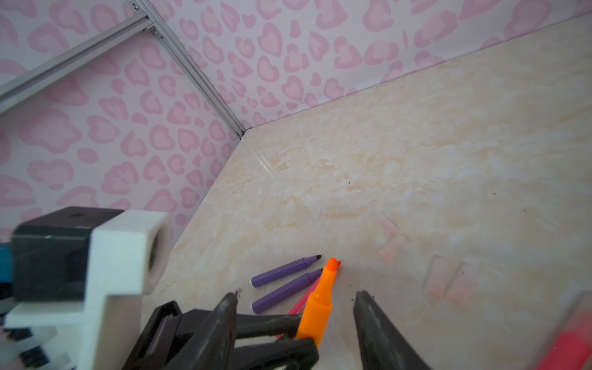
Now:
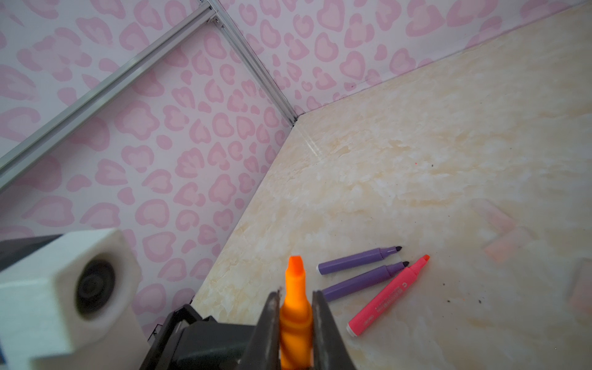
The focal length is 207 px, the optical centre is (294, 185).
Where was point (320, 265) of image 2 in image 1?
[253, 279]
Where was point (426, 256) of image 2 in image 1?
[339, 262]
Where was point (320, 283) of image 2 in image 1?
[253, 296]
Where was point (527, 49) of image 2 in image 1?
[416, 91]
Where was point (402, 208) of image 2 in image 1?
[325, 220]
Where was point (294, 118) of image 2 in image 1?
[242, 132]
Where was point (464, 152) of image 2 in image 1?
[371, 171]
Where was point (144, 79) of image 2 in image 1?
[61, 86]
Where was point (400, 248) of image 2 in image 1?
[319, 256]
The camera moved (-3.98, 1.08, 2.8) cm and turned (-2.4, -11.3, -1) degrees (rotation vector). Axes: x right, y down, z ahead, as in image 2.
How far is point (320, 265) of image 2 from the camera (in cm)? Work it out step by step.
In image 1: (253, 279)
Lens distortion: small, but non-square pixels can throw off triangulation
Depth by eye ≈ 30.9 cm
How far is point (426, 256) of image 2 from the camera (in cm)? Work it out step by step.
In image 1: (339, 262)
Lens distortion: small
Corrected for the turn = (339, 262) rotated by (2.4, 11.3, 1) degrees = (382, 258)
Shift in x = 382 - 426 = -44 px
Pixels from centre = 382 - 294 = 88 px
Depth = (focal length * move right - pixels from centre * move ahead) / shift = (207 * (-3.98) - 88 * 2.8) / (-44) = (-823.86 - 246.4) / (-44) = -1070.26 / (-44) = 24.3 cm
